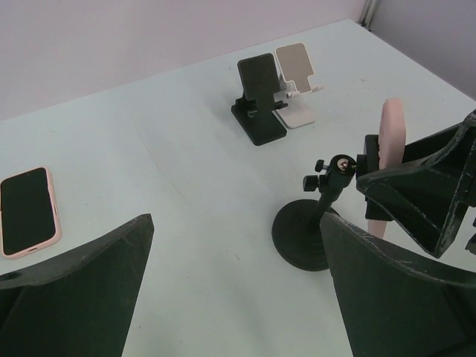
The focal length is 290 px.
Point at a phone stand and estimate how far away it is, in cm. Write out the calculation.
Pixel: (253, 109)
Opposite edges: (245, 59), (268, 142)
Apparent size = √((268 − 245)² + (142 − 59)²) = 86 px
Physical size ≈ 15.0 cm
Distance from the camera = focal length × physical size / apparent size = 290 × 15.0 / 86 = 50.6 cm
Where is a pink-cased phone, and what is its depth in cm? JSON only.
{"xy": [55, 238], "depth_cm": 42.1}
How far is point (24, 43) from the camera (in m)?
0.490
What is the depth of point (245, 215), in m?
0.458
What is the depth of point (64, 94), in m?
0.586
